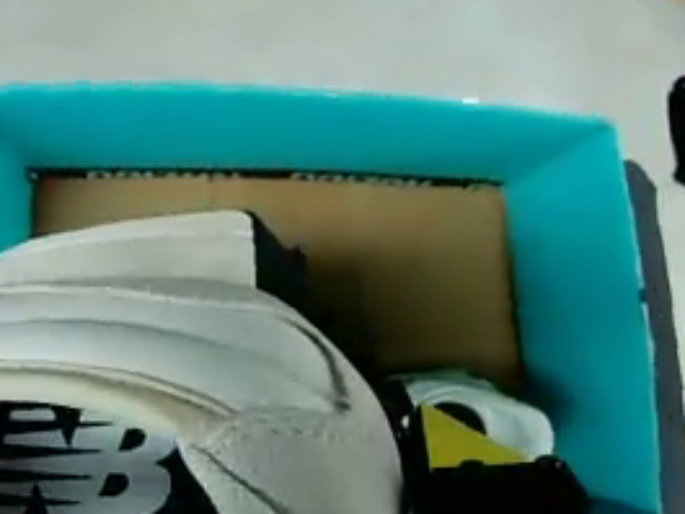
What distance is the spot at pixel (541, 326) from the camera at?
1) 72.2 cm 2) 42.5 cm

2) 42.5 cm

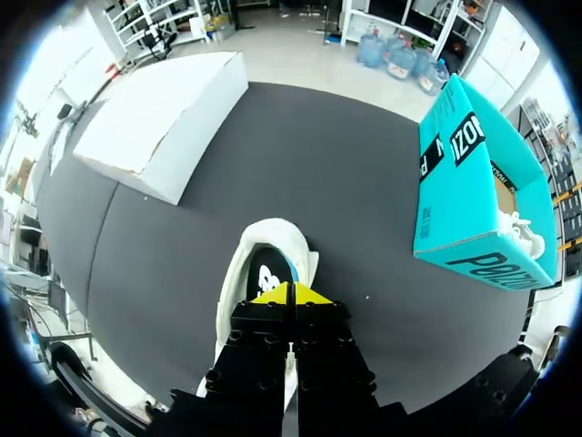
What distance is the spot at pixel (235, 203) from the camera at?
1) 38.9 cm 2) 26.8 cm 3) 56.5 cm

2) 26.8 cm

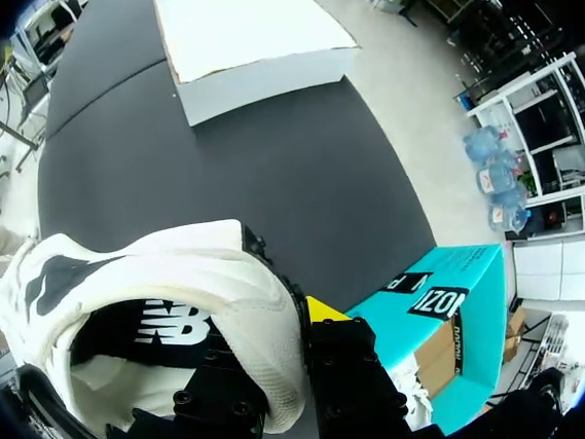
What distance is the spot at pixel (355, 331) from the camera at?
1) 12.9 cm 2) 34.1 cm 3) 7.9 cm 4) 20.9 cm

3) 7.9 cm

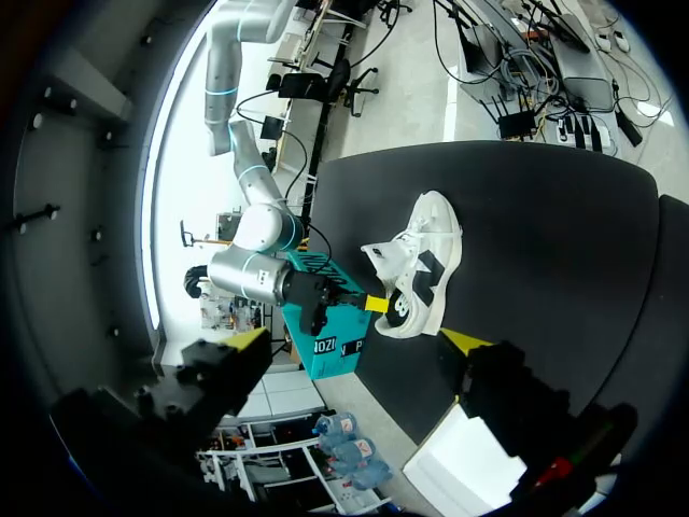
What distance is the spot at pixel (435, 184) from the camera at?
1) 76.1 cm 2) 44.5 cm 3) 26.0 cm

2) 44.5 cm

